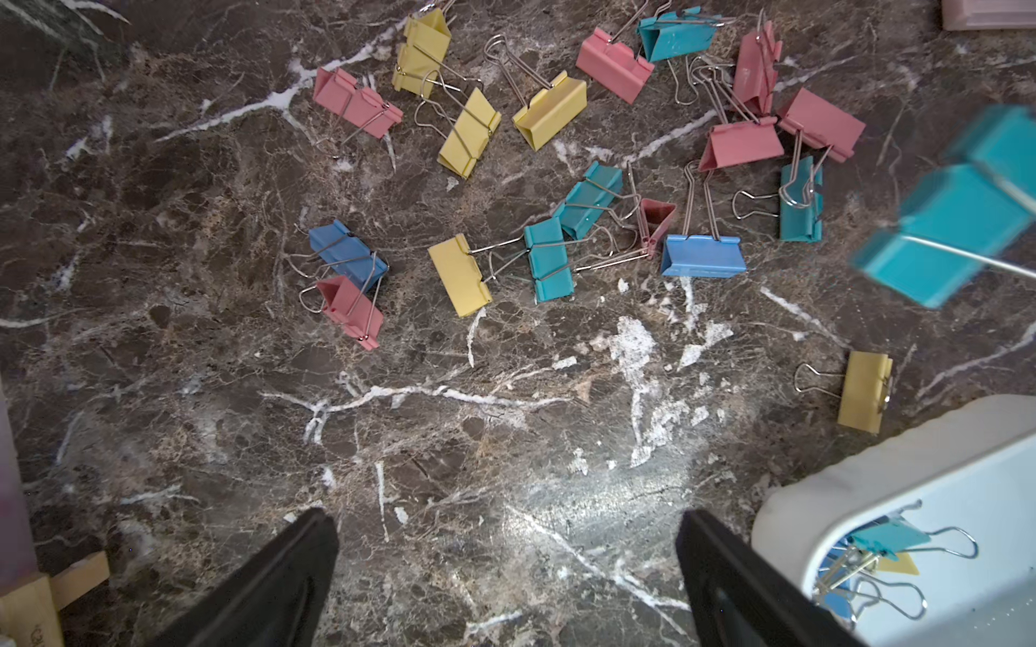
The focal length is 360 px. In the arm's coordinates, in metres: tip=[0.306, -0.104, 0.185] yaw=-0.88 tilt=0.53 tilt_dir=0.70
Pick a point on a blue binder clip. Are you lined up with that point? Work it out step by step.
Blue binder clip: pixel (595, 192)
Spot straight below the gripper: (508, 412)
Offset right in the image ≈ 0.064 m
Offset up in the image ≈ 0.146 m
Image right, in the arm's axes = (cos(yaw), sin(yaw)) = (cos(-0.88), sin(-0.88)) = (0.637, -0.771)
Image up, in the arm's axes = (-sin(yaw), cos(yaw)) = (0.771, 0.637)
Move = offset right × image right + offset up × image up = 0.064 × (0.637, -0.771) + 0.146 × (0.771, 0.637) = (0.153, 0.044) m
New position = tip + move = (0.306, -0.104) + (0.153, 0.044) = (0.459, -0.060) m
Length of the move = √(0.153² + 0.044²) = 0.159 m
Lined up (within 0.02 m)? 0.159 ≥ 0.02, so no
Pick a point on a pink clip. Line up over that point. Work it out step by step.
Pink clip: pixel (620, 70)
Spot straight below the gripper: (508, 412)
Offset right in the image ≈ 0.082 m
Offset up in the image ≈ 0.226 m
Image right, in the arm's axes = (cos(yaw), sin(yaw)) = (cos(-0.88), sin(-0.88)) = (0.637, -0.771)
Image up, in the arm's axes = (-sin(yaw), cos(yaw)) = (0.771, 0.637)
Move = offset right × image right + offset up × image up = 0.082 × (0.637, -0.771) + 0.226 × (0.771, 0.637) = (0.226, 0.081) m
New position = tip + move = (0.306, -0.104) + (0.226, 0.081) = (0.532, -0.023) m
Length of the move = √(0.226² + 0.081²) = 0.240 m
Lined up before moving (within 0.02 m)? 0.240 ≥ 0.02, so no
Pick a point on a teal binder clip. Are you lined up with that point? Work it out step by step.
Teal binder clip: pixel (548, 259)
Spot straight below the gripper: (508, 412)
Offset right in the image ≈ 0.030 m
Offset up in the image ≈ 0.102 m
Image right, in the arm's axes = (cos(yaw), sin(yaw)) = (cos(-0.88), sin(-0.88)) = (0.637, -0.771)
Image up, in the arm's axes = (-sin(yaw), cos(yaw)) = (0.771, 0.637)
Move = offset right × image right + offset up × image up = 0.030 × (0.637, -0.771) + 0.102 × (0.771, 0.637) = (0.098, 0.042) m
New position = tip + move = (0.306, -0.104) + (0.098, 0.042) = (0.404, -0.062) m
Length of the move = √(0.098² + 0.042²) = 0.107 m
Lined up (within 0.02 m)? 0.107 ≥ 0.02, so no
